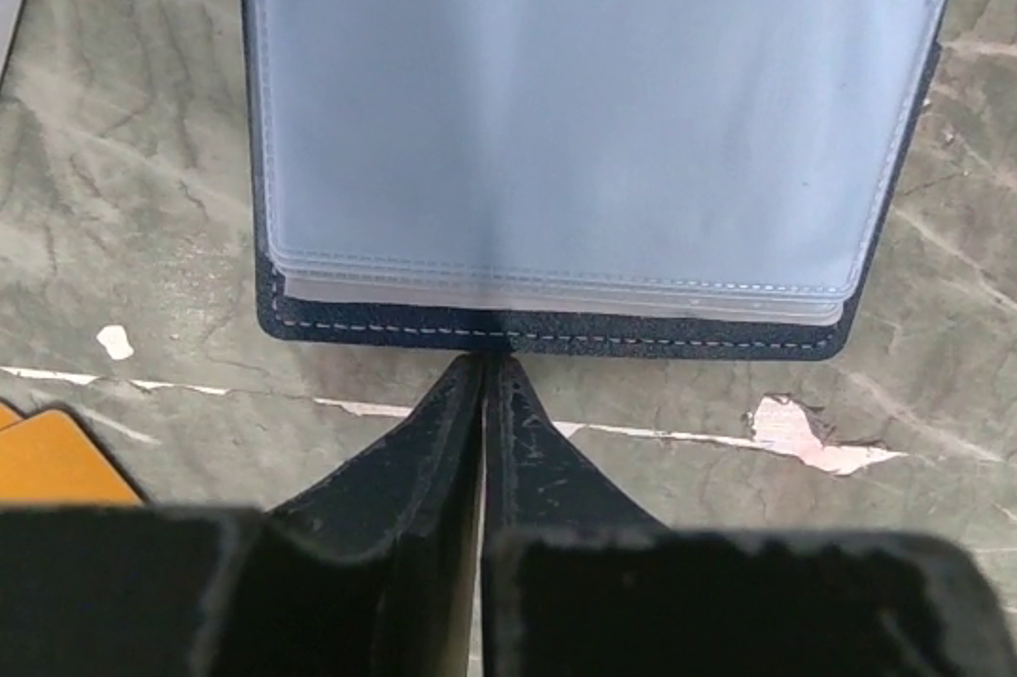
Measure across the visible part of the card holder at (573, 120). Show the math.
Physical size ≈ 10.2 cm
Edge pixels: (248, 87), (927, 87)
Size in the image = 927 - 248 = 679 px
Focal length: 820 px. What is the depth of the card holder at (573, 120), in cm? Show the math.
Depth = focal length × physical size / size in the image = 820 × 10.2 / 679 = 12.3 cm
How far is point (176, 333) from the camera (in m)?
0.15
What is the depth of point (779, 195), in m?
0.13
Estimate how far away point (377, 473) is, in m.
0.09
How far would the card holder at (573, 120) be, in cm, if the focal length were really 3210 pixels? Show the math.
Depth = focal length × physical size / size in the image = 3210 × 10.2 / 679 = 48.2 cm
